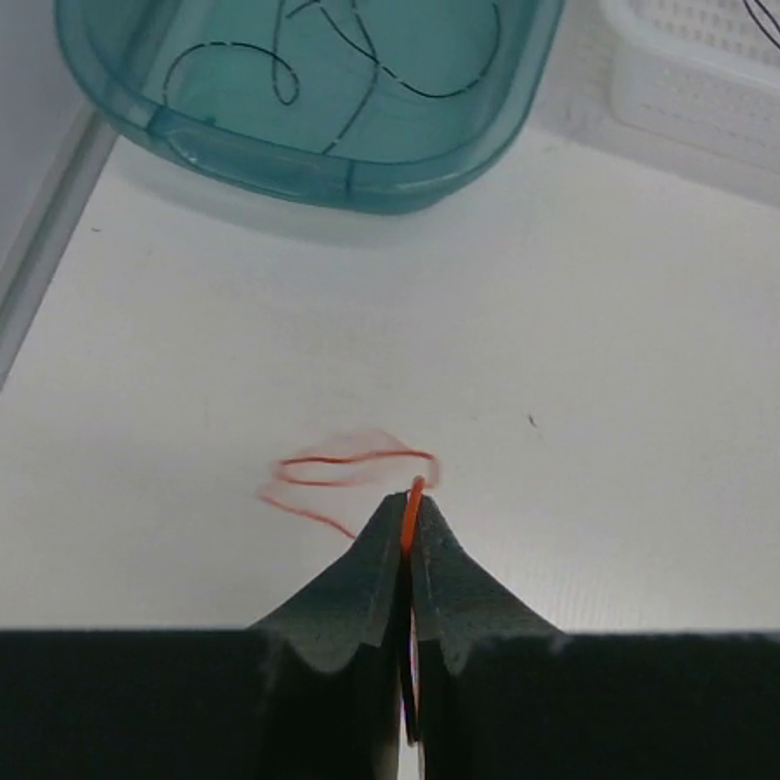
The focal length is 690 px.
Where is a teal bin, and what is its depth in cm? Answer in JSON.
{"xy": [366, 105], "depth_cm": 42.5}
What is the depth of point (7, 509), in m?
0.370
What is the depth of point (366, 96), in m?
0.425
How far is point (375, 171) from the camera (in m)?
0.328
